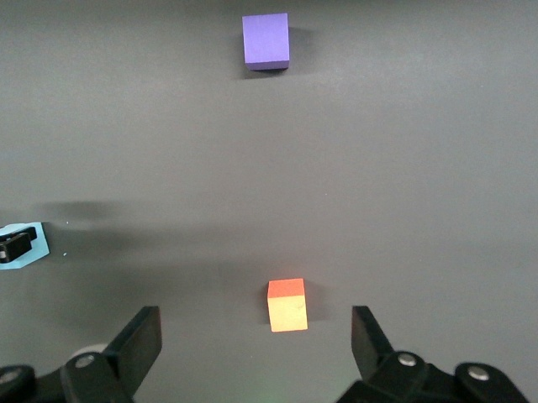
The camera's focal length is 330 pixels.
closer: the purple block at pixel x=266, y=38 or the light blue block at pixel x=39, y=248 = purple block
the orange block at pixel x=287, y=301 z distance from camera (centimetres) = 52.2
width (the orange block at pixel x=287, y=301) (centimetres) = 6.1
